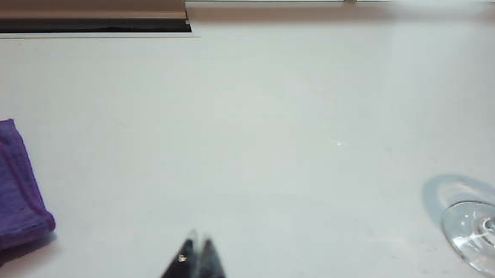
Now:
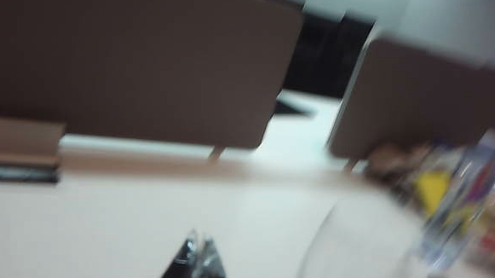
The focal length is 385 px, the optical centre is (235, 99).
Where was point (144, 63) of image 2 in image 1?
out of view
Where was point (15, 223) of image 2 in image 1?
[158, 64]
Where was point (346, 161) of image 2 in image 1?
out of view
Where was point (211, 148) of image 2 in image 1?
out of view
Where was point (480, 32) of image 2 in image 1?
out of view
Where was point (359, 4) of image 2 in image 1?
out of view
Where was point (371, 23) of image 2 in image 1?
out of view
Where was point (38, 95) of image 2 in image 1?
out of view
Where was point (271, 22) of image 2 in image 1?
out of view
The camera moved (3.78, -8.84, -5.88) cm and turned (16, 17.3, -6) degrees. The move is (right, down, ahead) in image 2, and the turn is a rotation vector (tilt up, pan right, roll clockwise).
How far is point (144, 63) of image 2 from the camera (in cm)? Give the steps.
In image 1: out of view, so can't triangulate
Estimated depth ≈ 70.3 cm
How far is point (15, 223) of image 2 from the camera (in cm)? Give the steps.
In image 1: (158, 64)
Lens distortion: small
Corrected for the turn = (158, 64) rotated by (-16, -17.3, 6) degrees = (22, 160)
Shift in y = 160 - 223 = -63 px
Pixels from centre = 160 - 99 = 61 px
Depth = (focal length × move down - pixels from centre × move ahead) / shift = (385 × (-8.84) - 61 × (-5.88)) / (-63) = (-3403.4 - (-358.68)) / (-63) = -3044.72 / (-63) = 48.3 cm
